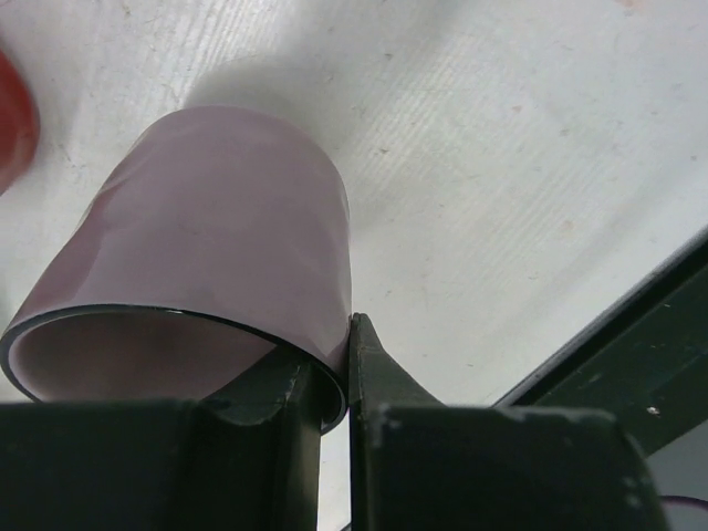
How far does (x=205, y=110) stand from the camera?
0.461 feet

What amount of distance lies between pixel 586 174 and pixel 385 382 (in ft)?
0.58

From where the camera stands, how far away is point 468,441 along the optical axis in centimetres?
3.2

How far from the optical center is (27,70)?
17.0cm

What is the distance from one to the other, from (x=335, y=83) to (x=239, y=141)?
0.222 ft

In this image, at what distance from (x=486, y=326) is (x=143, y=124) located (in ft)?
0.69

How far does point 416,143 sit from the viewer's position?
19.6cm

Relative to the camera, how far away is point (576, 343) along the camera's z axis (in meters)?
0.28

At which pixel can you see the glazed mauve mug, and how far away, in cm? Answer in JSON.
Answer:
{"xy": [221, 233], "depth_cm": 10.7}

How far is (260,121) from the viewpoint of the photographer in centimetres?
14.2

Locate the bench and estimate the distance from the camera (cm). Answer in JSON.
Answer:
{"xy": [499, 166], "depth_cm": 20.4}

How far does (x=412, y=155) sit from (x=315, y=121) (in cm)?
4.6

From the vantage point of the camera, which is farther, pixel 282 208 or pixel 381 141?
pixel 381 141

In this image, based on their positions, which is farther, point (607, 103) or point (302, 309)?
point (607, 103)

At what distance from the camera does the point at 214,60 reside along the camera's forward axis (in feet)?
0.56

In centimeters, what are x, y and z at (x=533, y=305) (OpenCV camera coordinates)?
(10.7, 2.1, 25.5)

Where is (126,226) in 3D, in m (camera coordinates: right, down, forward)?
(-0.055, -0.011, 0.106)

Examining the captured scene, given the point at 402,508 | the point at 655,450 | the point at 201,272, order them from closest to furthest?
1. the point at 402,508
2. the point at 201,272
3. the point at 655,450

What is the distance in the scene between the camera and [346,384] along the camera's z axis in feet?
0.28
